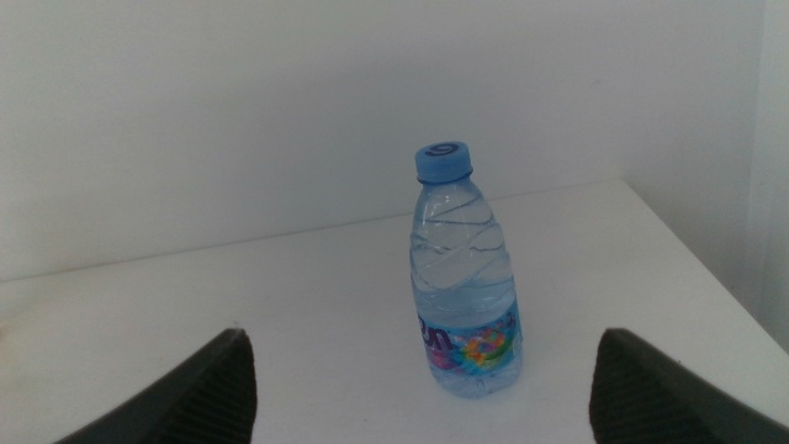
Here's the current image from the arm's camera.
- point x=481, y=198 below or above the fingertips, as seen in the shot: Above
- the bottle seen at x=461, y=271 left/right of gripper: Right
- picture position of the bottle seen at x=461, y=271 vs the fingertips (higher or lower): Higher
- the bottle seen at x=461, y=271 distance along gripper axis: 20.1 cm
